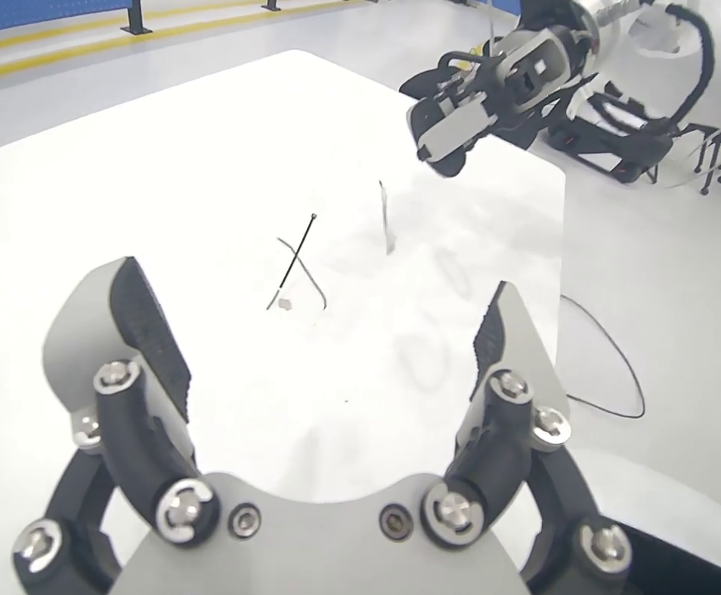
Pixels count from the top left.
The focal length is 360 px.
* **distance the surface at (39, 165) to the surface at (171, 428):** 16.1 in
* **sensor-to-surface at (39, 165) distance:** 12.5 in
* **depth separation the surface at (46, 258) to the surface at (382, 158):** 9.9 in
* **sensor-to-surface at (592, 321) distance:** 54.6 in
